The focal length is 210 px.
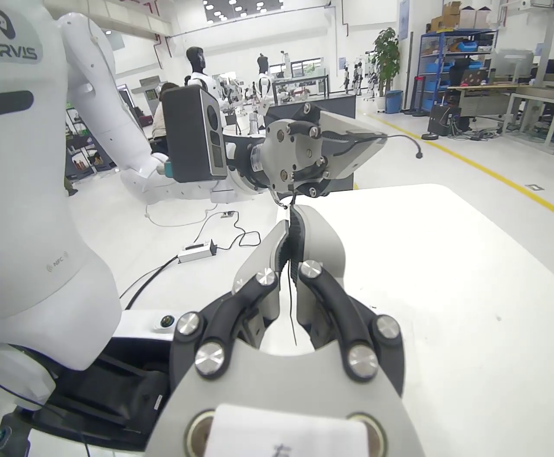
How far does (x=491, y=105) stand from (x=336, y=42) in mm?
4318

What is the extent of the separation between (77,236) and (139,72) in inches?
287.93

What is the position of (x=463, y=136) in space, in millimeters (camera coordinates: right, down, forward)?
(2811, -1308, 3132)

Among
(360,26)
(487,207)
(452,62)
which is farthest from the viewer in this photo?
(360,26)

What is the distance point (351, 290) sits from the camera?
419 mm

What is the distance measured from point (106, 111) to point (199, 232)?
1720mm

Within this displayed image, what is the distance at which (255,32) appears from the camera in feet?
17.362

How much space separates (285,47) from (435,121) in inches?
177.31

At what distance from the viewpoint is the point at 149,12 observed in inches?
188.50

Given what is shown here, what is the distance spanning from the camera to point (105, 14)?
12.228ft

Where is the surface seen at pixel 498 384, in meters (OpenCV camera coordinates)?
(0.293, 0.225, 0.252)

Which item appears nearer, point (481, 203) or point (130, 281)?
point (130, 281)

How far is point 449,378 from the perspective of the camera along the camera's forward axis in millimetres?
273

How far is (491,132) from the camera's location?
9.791 feet

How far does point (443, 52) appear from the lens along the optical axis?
3.638 m

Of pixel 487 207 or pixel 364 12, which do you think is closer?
pixel 487 207

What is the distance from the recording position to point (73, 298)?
1.003 feet
